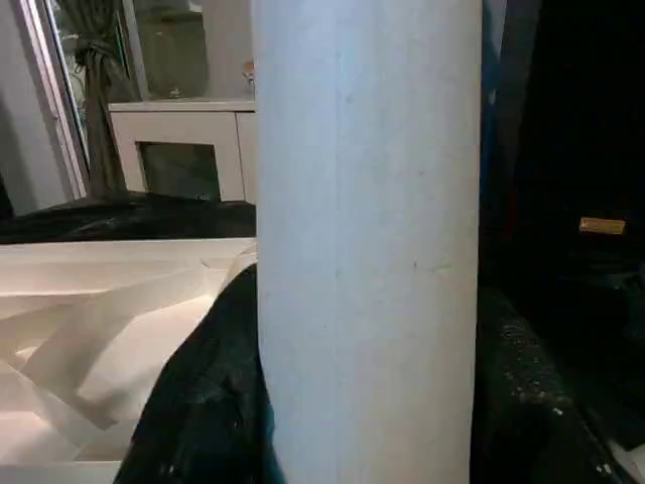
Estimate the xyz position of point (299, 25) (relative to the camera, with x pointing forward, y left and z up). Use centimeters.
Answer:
(6.0, 0.3, 3.2)

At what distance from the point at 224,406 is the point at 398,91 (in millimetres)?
55

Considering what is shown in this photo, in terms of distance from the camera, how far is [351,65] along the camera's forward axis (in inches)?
2.29

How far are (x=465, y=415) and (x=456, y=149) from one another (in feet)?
0.154

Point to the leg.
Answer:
[368, 252]

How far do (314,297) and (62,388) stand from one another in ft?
0.996

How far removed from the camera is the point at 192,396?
0.203 feet

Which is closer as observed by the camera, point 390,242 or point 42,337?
point 390,242

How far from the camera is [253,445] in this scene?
0.069 m

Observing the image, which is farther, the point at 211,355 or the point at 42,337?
the point at 42,337

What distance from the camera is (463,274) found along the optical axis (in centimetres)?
6.7

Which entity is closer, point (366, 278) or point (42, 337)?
point (366, 278)

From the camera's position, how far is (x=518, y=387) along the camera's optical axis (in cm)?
6.6

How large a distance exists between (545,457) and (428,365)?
0.071 feet

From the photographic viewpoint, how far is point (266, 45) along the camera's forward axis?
64mm

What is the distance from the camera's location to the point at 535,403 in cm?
6.3

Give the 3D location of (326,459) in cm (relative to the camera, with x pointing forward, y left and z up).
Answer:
(6.4, -0.1, -3.5)

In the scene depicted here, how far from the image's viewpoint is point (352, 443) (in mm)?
63
